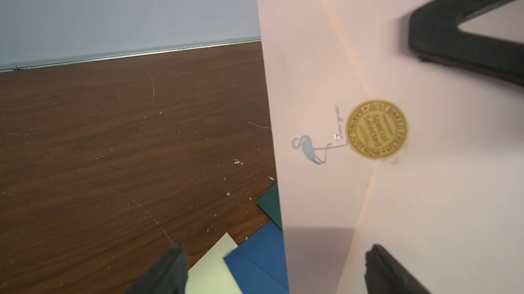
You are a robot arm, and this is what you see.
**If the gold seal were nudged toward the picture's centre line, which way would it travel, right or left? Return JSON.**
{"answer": "left"}

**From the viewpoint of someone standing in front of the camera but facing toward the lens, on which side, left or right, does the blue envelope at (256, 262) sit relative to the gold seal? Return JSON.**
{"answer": "right"}

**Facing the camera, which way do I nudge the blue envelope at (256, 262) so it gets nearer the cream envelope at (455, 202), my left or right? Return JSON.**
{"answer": "left"}

